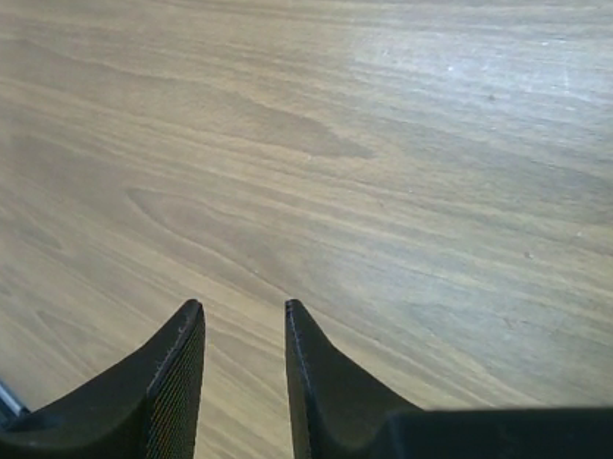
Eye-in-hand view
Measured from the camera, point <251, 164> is 0.316 metres away.
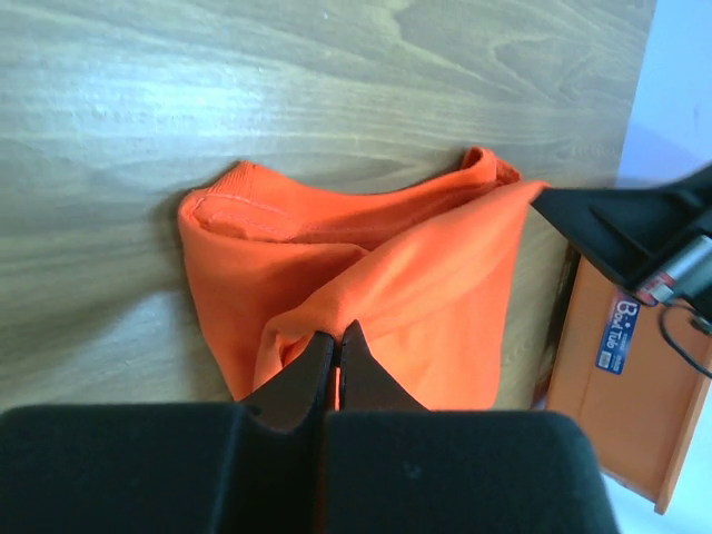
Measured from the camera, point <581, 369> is 0.520 metres away.
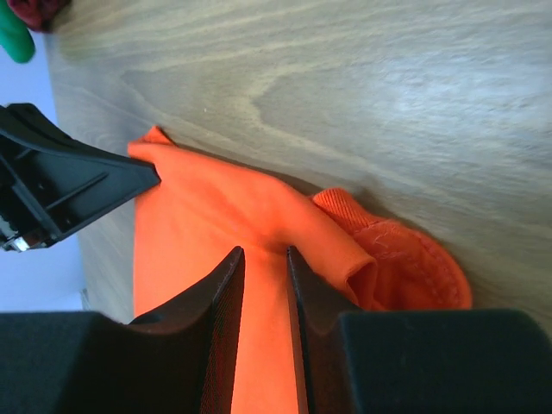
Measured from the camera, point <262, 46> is 0.150 metres away.
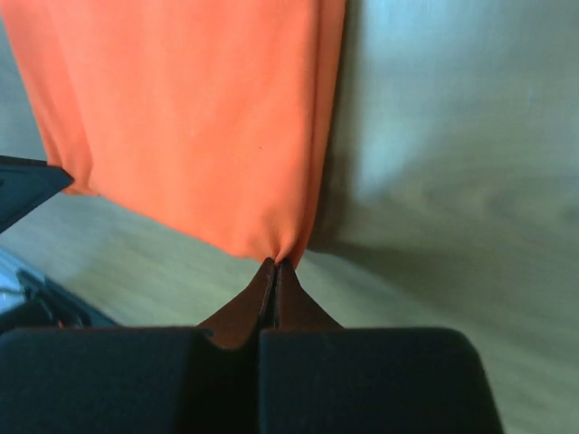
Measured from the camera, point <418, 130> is 0.115 metres away.
